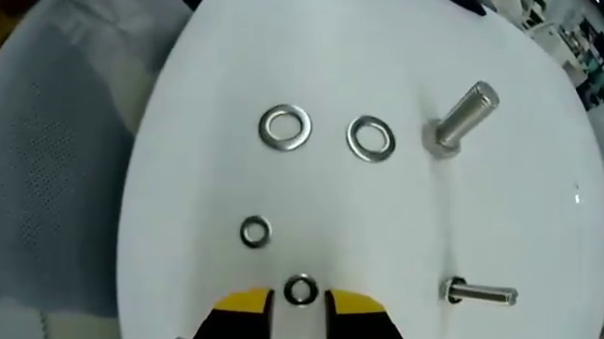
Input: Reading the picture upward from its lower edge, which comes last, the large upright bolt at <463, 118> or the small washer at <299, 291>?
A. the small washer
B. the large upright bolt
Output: B
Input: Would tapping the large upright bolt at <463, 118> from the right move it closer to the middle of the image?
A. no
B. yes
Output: B
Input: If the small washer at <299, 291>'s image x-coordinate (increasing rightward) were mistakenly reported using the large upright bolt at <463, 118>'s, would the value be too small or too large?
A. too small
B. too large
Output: B
